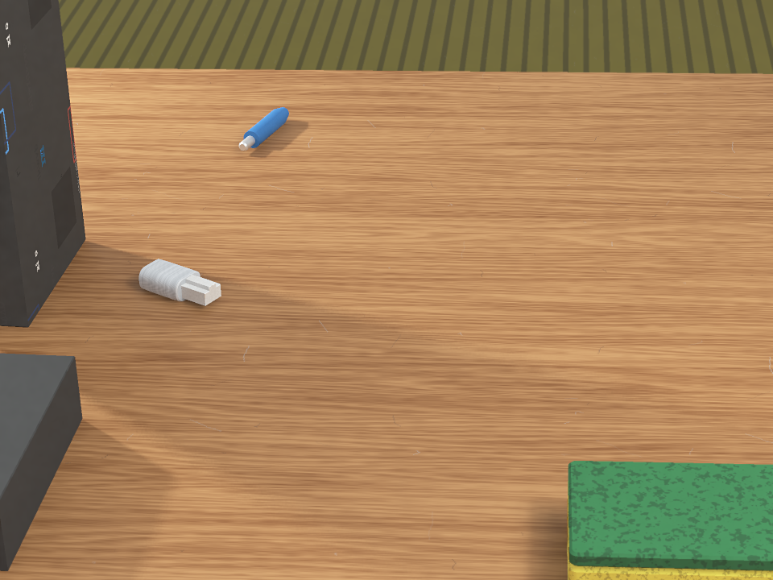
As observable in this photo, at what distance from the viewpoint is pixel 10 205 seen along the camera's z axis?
0.858m

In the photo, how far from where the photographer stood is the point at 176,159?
3.452ft

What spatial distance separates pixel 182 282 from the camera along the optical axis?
90.2 cm

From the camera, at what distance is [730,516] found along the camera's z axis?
694 mm

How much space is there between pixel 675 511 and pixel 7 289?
344mm

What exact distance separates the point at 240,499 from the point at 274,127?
0.359 metres

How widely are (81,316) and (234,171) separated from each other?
0.558ft

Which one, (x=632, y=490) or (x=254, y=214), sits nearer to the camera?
(x=632, y=490)

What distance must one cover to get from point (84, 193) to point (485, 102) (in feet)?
0.806

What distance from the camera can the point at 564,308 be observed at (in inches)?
35.06

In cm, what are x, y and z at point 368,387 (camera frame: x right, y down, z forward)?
(-0.8, 4.3, 83.3)

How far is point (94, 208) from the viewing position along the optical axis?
1.000 meters

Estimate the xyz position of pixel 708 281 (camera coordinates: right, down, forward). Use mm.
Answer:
(154, -4, 910)

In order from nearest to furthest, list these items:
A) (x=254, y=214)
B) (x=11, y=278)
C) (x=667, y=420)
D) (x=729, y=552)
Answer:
(x=729, y=552), (x=667, y=420), (x=11, y=278), (x=254, y=214)

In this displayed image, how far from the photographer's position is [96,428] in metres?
0.809

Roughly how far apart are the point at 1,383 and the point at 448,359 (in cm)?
19.9

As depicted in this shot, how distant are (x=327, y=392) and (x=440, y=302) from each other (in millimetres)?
94

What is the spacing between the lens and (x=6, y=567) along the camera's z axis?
72.1 cm

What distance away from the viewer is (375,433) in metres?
0.800

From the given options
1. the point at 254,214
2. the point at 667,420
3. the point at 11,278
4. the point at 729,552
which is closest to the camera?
the point at 729,552

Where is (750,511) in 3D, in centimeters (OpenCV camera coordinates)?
(13.3, 8.1, 69.7)

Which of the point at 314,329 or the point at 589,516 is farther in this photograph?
the point at 314,329
